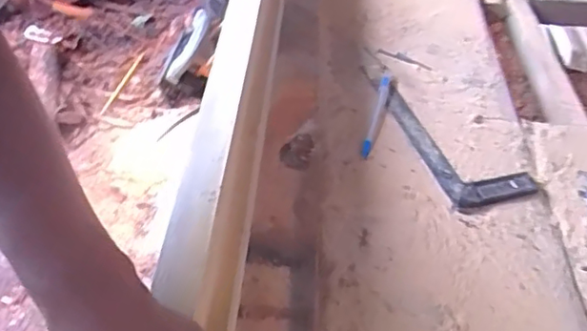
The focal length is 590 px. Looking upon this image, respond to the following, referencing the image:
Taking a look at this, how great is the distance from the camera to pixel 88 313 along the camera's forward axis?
31.7cm

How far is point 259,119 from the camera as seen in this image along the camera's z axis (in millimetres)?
580

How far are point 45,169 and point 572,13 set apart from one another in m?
0.898

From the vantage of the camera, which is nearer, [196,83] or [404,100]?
[404,100]

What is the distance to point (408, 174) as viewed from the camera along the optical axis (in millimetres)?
627

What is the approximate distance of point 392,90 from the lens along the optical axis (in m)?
0.725

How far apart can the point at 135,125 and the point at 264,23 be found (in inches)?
54.46

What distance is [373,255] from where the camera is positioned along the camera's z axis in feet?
1.817

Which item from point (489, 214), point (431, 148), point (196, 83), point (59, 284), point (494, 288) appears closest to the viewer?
point (59, 284)

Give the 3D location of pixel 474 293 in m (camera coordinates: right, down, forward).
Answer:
(0.166, 0.117, 0.531)

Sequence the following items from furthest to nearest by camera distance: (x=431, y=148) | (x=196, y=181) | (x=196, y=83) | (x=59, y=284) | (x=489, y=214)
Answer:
(x=196, y=83), (x=431, y=148), (x=489, y=214), (x=196, y=181), (x=59, y=284)

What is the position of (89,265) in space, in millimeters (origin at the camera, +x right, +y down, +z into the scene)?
(-113, 55, 334)

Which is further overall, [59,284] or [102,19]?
[102,19]

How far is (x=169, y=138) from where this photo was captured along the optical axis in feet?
6.087

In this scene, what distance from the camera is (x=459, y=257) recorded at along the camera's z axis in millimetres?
558

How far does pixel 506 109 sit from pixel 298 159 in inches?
11.62

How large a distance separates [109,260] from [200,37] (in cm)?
166.4

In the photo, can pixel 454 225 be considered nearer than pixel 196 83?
Yes

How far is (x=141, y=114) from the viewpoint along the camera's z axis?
6.307ft

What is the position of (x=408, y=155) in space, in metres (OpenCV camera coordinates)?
(0.128, -0.012, 0.647)

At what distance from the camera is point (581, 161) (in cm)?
66.1

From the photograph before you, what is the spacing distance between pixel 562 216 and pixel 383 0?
433 millimetres

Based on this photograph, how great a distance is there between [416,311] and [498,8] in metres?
0.618
